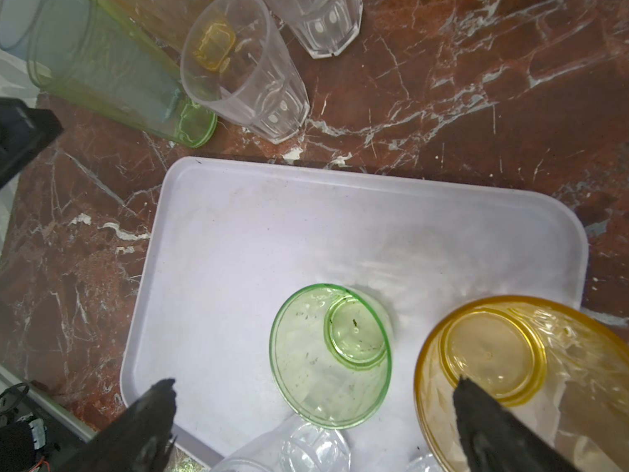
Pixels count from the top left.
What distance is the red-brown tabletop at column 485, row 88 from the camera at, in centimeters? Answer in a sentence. The depth of the red-brown tabletop at column 485, row 88 is 21.8 cm.
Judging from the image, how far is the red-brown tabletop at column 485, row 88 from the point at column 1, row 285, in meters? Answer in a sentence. The real-world distance between the red-brown tabletop at column 485, row 88 and the point at column 1, row 285 is approximately 0.739 m.
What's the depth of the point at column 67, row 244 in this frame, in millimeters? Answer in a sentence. The z-distance from the camera to the point at column 67, row 244 is 413 mm.
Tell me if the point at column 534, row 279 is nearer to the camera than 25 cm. Yes.
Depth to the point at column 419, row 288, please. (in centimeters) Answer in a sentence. From the lens, the point at column 419, row 288 is about 21.8 cm away.
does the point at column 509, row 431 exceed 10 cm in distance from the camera No.
